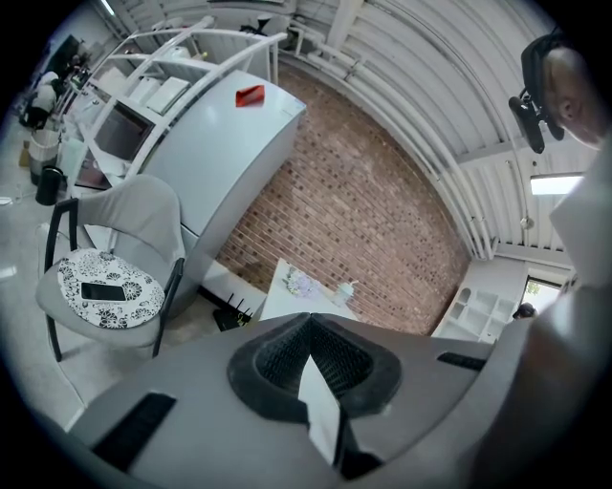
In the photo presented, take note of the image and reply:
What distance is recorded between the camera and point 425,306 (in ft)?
5.672

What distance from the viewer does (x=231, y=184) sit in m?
0.579

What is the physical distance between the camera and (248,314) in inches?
48.56

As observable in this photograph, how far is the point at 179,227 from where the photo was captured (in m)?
0.506

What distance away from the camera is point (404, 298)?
1615 mm

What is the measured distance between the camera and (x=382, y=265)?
1.483m

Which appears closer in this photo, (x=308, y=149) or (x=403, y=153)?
(x=308, y=149)

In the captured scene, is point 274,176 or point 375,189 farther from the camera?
point 375,189

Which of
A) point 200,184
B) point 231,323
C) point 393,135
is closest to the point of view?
point 200,184

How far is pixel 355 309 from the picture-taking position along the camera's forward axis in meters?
1.488

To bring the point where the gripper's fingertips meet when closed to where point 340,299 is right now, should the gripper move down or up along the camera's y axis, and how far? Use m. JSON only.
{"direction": "down", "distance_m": 0.299}

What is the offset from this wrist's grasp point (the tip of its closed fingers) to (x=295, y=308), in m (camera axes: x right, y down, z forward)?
(-0.050, 0.175, 0.366)

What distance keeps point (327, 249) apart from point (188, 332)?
129.7 cm

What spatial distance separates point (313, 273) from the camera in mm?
1348

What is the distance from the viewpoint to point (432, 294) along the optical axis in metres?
1.736

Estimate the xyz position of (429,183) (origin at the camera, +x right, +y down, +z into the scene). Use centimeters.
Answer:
(161.9, -79.5, 150.7)

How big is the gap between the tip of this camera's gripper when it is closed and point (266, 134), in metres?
0.762

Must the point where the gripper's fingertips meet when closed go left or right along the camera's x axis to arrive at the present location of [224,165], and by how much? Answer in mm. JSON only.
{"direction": "left", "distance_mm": 387}

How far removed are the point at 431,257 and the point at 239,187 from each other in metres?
2.318

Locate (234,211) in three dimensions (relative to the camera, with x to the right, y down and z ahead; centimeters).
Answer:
(-46.6, -20.4, 85.2)

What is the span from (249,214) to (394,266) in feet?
5.347

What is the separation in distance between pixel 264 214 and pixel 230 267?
56.7 centimetres

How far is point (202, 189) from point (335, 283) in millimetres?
1306

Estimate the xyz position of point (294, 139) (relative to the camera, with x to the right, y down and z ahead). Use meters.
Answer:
(-0.098, -0.725, 0.881)

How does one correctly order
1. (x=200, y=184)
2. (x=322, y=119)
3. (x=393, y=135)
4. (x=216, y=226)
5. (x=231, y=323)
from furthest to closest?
(x=393, y=135)
(x=322, y=119)
(x=231, y=323)
(x=216, y=226)
(x=200, y=184)

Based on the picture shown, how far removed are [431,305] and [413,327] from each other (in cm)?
45.7

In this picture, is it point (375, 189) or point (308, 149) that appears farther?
point (375, 189)
